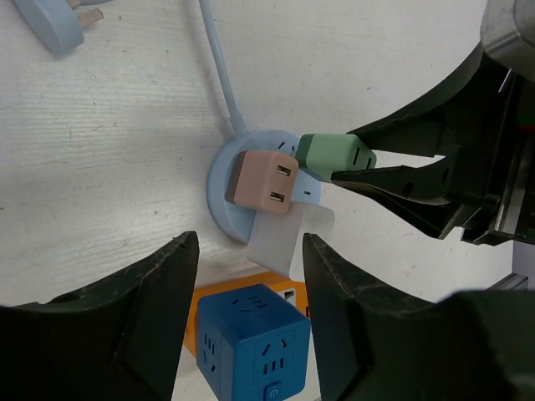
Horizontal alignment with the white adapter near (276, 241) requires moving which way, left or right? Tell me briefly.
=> Looks like right.
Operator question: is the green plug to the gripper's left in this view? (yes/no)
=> No.
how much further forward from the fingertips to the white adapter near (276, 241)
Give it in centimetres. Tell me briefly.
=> Around 4.6 cm to go.
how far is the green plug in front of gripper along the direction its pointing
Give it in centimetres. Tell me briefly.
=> 8.6 cm in the pointing direction.
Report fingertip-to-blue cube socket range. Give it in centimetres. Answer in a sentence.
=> That's about 7.9 cm.
